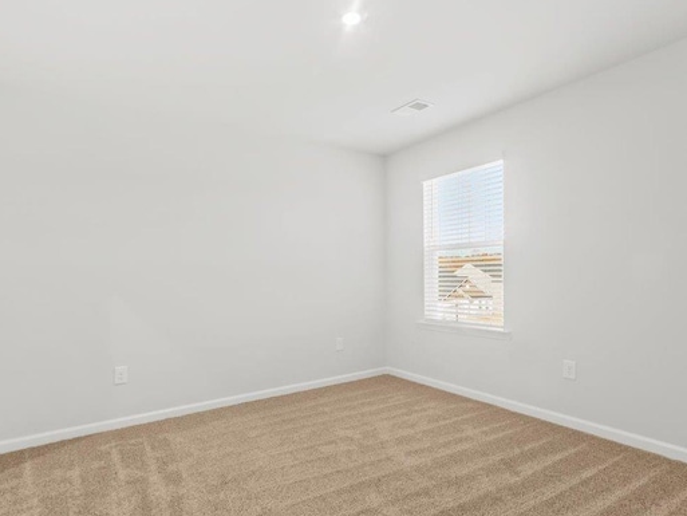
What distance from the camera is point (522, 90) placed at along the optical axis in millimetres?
3144

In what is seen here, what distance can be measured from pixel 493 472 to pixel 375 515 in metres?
0.79

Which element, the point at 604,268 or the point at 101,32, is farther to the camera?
the point at 604,268

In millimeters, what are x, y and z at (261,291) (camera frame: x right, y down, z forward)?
(-744, 302, 3844)

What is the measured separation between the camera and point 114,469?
2400mm

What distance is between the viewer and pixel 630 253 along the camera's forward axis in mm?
2764

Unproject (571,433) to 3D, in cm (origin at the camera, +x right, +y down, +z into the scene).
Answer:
(151, 117, 294)

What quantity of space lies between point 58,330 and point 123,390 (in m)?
0.64

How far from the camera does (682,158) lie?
8.34 feet

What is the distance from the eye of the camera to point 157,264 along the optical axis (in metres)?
3.28

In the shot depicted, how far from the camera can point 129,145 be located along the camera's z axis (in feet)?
10.4

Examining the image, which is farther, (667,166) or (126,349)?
(126,349)

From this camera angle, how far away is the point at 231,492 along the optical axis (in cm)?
216

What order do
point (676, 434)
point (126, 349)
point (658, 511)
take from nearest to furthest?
point (658, 511), point (676, 434), point (126, 349)

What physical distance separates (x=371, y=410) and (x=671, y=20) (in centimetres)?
309

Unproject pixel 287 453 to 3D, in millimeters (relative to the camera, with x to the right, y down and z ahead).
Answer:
(-348, 1198, 2619)

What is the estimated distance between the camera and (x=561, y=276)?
10.3 ft

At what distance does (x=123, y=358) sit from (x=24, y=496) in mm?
1115

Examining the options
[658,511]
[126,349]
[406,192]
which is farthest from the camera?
[406,192]

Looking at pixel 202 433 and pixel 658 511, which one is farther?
pixel 202 433

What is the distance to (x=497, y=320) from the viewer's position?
3597 mm

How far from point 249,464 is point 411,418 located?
130 centimetres

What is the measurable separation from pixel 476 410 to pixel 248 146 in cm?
291
